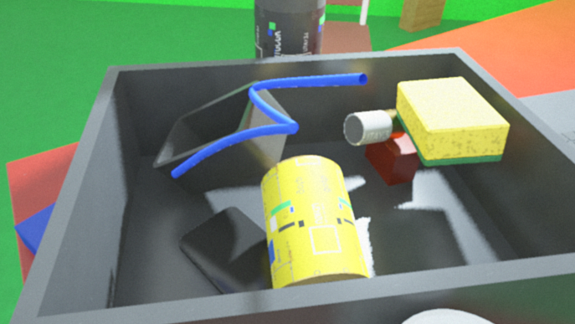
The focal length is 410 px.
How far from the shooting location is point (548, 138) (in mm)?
348

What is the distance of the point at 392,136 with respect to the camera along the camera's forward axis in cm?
43.7

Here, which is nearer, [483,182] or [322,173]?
[322,173]

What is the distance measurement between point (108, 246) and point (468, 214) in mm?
357

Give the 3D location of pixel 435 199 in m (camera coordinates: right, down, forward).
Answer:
(0.163, 0.041, 0.454)

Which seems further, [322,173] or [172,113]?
[172,113]

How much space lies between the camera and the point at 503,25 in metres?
0.851

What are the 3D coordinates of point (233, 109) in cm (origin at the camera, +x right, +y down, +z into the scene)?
(-5.4, -5.3, 40.6)

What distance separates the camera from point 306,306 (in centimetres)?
22.4

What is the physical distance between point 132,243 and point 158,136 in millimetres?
138

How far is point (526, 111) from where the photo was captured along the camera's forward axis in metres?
0.379

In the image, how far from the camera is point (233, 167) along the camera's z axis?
0.366 m

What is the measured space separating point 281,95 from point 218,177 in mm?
140

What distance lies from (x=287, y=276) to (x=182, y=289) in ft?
0.387

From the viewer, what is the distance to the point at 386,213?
436 millimetres

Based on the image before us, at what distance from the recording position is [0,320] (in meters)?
1.303

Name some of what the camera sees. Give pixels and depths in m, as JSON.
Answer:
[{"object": "battery", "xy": [372, 127], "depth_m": 0.415}, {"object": "can", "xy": [310, 224], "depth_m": 0.305}, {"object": "block", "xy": [393, 160], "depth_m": 0.443}]
